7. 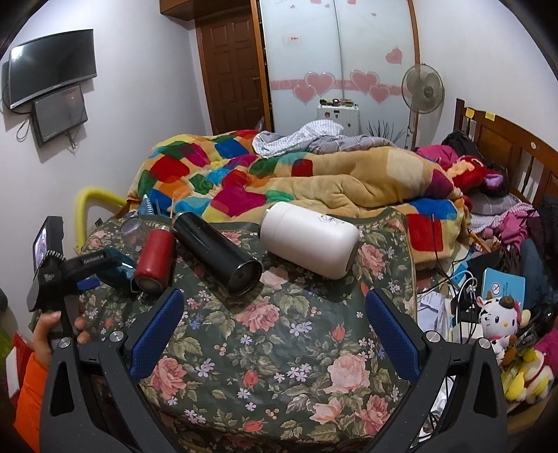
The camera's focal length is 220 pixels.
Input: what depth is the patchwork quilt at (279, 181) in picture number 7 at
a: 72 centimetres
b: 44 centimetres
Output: a
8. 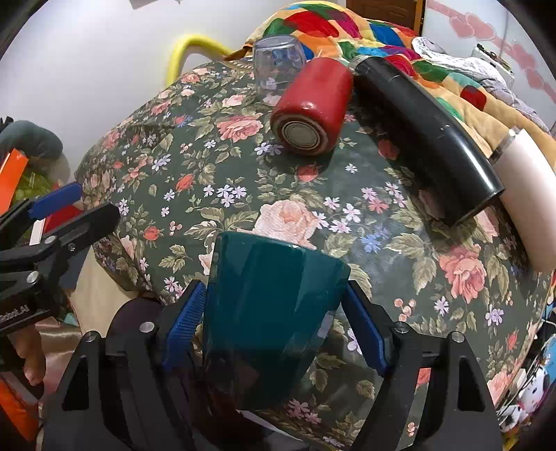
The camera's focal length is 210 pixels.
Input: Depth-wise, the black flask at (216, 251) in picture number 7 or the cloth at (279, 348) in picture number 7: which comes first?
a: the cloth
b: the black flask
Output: a
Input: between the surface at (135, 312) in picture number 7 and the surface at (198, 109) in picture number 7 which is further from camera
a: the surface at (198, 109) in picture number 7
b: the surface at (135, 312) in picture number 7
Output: a
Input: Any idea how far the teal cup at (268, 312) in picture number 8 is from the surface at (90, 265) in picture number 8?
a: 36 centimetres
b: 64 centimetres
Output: b
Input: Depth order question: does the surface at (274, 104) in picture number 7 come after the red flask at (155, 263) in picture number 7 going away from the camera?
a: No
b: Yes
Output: b
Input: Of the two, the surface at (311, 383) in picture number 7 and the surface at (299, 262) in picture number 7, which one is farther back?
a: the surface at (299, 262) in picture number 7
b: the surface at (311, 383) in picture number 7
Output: a
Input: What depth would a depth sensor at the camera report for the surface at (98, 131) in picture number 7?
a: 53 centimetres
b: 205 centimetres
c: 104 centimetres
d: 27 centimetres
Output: c
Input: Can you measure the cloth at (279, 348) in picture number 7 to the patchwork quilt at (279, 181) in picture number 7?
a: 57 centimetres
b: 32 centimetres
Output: a
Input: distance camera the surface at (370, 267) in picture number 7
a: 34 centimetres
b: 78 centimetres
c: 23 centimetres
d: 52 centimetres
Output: a
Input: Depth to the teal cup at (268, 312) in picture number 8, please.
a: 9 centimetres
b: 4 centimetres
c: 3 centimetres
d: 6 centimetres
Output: a
